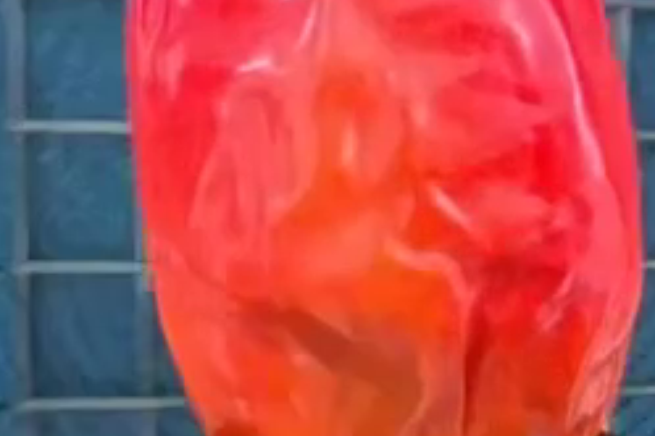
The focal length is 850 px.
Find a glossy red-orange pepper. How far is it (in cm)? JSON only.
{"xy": [382, 122], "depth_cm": 8.2}
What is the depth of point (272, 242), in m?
0.087
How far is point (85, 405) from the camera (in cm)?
18.4
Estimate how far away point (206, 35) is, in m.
0.086
